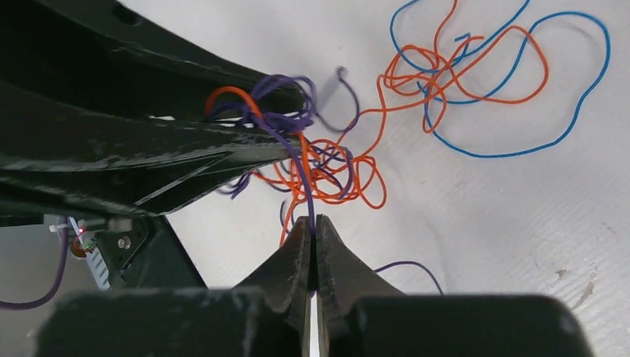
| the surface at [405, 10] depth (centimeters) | 26 |
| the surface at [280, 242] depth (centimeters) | 30 |
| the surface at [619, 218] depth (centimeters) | 20 |
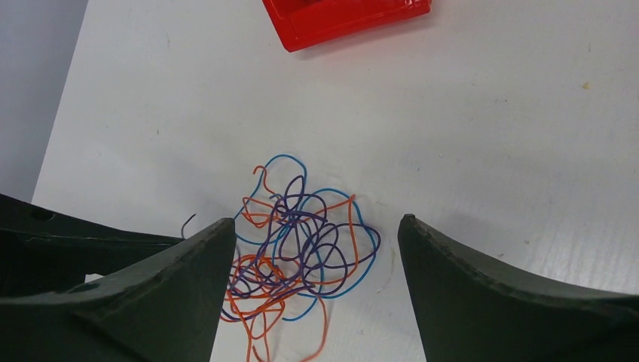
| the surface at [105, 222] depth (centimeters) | 42 |
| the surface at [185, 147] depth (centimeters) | 37 |
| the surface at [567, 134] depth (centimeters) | 19 |
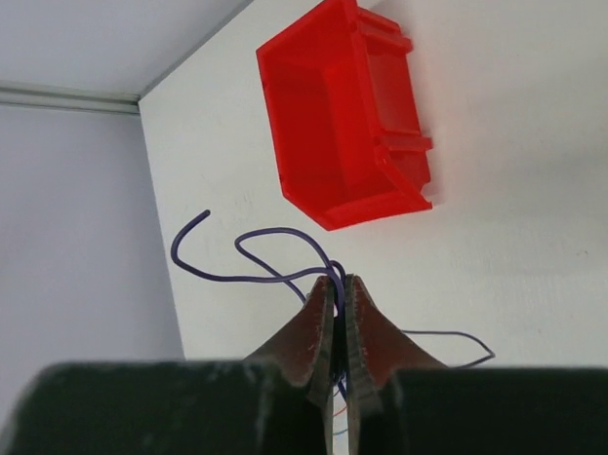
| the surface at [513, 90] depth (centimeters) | 30 |
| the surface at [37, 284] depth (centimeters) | 69 |
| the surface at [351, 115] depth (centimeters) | 42 |
